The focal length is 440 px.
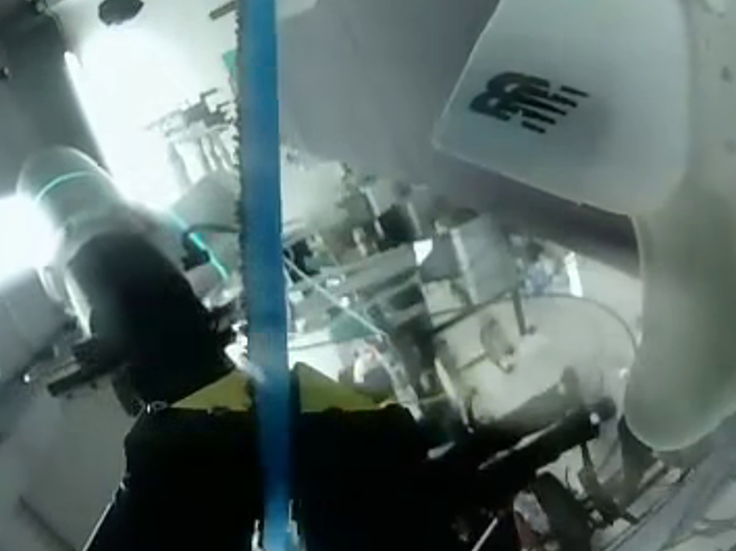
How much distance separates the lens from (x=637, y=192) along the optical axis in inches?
3.08

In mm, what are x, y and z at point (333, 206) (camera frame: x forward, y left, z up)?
(4049, 319, 637)

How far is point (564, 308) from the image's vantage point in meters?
1.86

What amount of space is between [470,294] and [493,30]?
2105mm

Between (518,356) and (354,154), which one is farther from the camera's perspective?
(518,356)

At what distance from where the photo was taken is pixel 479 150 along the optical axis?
3.38 inches

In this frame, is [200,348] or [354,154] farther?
[354,154]

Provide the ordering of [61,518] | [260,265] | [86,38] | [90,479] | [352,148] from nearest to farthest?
[260,265]
[352,148]
[61,518]
[90,479]
[86,38]

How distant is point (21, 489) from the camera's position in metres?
1.66

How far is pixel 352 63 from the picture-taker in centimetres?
65.1

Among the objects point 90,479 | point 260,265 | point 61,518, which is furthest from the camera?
point 90,479

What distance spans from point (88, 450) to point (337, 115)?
9.784 feet

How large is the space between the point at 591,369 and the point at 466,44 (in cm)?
187.1

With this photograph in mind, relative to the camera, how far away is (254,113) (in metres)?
0.07

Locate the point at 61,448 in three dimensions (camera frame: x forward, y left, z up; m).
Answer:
(2.233, 1.919, -1.252)

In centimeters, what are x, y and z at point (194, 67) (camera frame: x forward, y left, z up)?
(396.0, 177.8, 216.3)

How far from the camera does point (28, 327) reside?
2439 millimetres

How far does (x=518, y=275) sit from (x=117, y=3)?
452.3 cm

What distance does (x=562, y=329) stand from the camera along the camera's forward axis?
6.472 ft

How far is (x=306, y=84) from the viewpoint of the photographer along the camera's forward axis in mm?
1084

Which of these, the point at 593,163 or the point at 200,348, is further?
the point at 200,348

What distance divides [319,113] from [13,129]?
11.440 ft

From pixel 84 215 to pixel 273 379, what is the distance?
0.836ft
